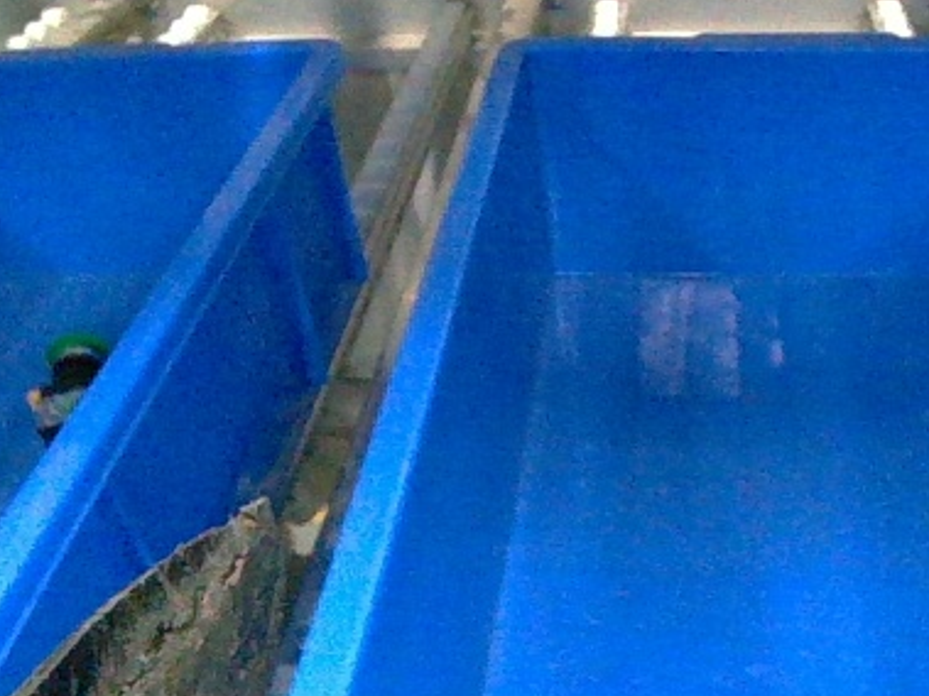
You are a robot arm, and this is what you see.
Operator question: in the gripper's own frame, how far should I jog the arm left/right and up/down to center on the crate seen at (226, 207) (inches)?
Left 7.6 in, down 4.9 in

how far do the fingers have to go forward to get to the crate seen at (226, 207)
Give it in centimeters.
38.1 cm

